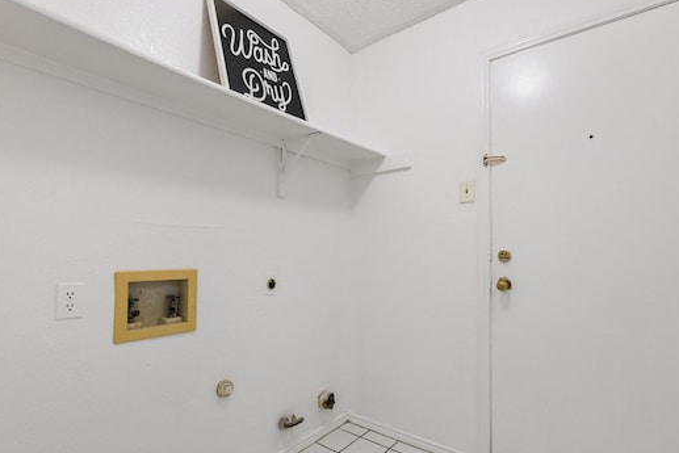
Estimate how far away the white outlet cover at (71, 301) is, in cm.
106.8
